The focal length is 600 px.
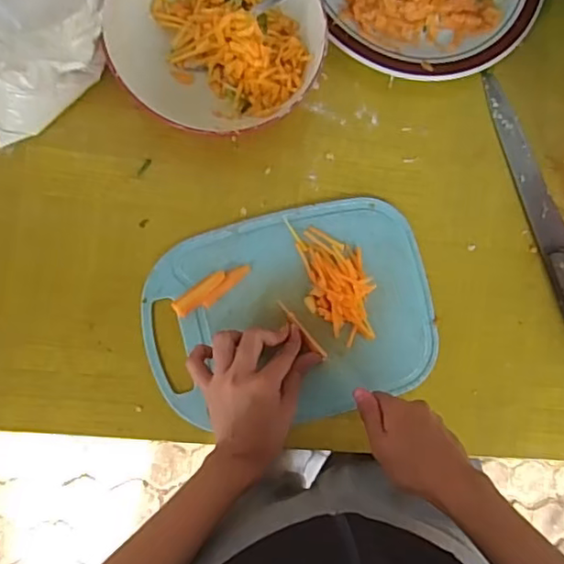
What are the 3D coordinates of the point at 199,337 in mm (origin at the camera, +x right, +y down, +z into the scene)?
(-68, 50, 535)

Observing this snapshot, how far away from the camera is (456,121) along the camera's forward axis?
0.56 metres

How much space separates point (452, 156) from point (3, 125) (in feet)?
1.27

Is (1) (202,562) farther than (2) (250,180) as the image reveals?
No

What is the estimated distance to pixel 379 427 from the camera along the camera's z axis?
0.46m

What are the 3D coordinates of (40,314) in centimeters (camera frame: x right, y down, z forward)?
(-19.5, 2.8, 53.2)

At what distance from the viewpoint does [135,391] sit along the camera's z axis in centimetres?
53.2

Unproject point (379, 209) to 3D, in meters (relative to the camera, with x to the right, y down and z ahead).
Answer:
(0.091, -0.065, 0.539)

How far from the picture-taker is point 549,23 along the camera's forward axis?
0.57 m

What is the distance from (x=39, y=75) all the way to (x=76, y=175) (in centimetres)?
8.1

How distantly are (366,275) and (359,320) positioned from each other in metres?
0.04

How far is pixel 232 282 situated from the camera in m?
0.54

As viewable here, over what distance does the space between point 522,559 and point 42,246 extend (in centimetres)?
44.7

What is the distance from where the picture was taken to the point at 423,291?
53.6 cm

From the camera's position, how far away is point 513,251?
21.27 inches

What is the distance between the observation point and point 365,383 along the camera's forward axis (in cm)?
52.9

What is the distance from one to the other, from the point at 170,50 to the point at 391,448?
1.261 feet

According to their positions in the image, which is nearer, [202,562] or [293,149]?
[202,562]

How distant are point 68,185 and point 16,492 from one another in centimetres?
99.9

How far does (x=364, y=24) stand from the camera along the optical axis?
0.55 meters
